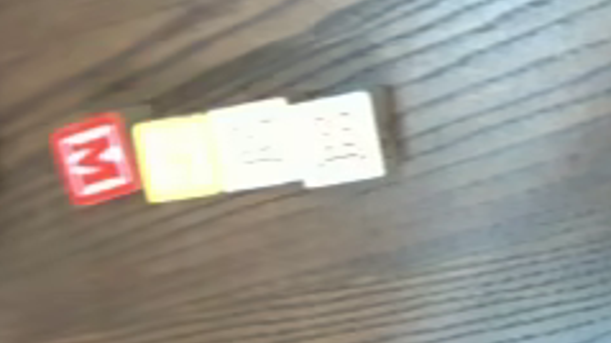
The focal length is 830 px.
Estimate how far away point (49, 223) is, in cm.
35.6
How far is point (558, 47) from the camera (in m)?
0.297
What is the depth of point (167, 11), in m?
0.327
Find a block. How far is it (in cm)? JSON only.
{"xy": [172, 139], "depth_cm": 30.4}
